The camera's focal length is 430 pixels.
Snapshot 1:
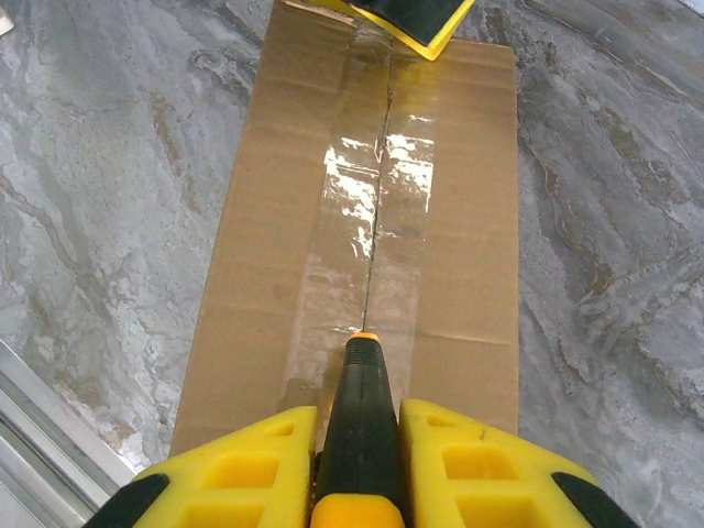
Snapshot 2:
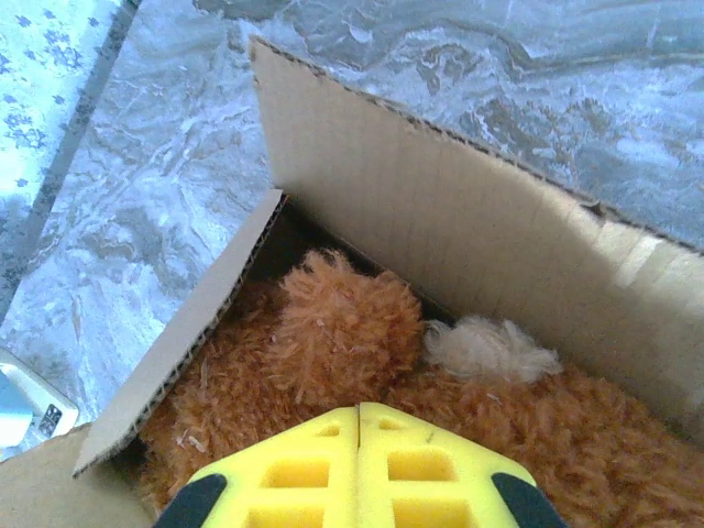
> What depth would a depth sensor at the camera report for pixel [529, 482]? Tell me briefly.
6.5 cm or so.
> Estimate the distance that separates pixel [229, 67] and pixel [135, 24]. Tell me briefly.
19.3 cm
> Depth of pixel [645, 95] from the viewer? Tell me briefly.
Estimated at 29.7 cm.
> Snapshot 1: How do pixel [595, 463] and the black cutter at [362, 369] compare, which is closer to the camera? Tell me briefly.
The black cutter at [362, 369], by the look of it.
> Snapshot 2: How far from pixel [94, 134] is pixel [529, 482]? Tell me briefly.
59.5 cm
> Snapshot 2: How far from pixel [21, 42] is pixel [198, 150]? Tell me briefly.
Straight line: 27.6 cm.
